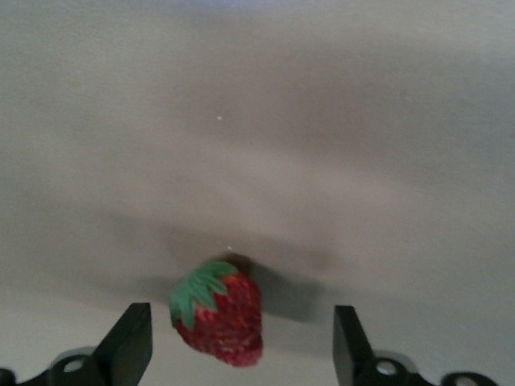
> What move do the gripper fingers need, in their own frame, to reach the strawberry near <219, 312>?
Left 8 millimetres, up 14 millimetres, back 21 millimetres
